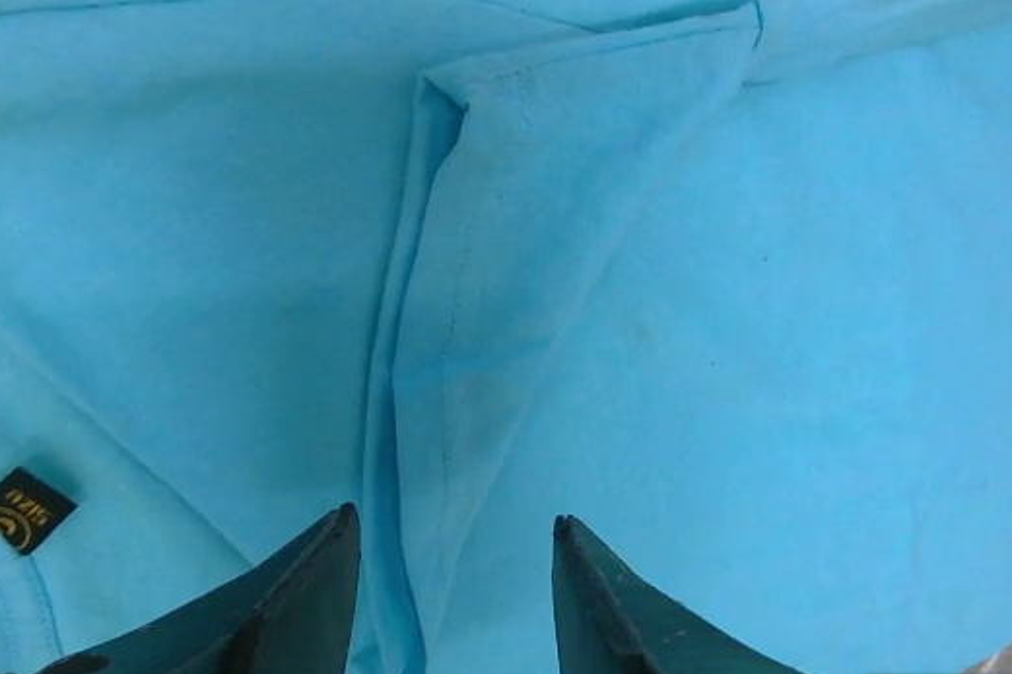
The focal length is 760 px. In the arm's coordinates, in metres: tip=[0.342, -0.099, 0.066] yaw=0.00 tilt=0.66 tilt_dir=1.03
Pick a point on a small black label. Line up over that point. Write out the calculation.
Small black label: at (18, 507)
Going straight down, the gripper lands at: (388, 448)
Error right in the picture: about -0.083 m
Error up in the picture: about -0.002 m
Picture right, in the arm's axes = (cos(yaw), sin(yaw)) = (cos(0.00), sin(0.00)) = (1.000, 0.000)
Picture up, in the arm's axes = (-sin(yaw), cos(yaw)) = (0.000, 1.000)
Move = error right * picture right + error up * picture up = -0.083 * (1.000, 0.000) + (-0.002) * (0.000, 1.000) = (-0.083, -0.002) m
New position = tip + move = (0.342, -0.099) + (-0.083, -0.002) = (0.259, -0.101) m
Distance to move = sqrt((-0.083)^2 + (-0.002)^2) = 0.083 m
Lined up already (within 0.02 m)? 0.083 >= 0.02, so no
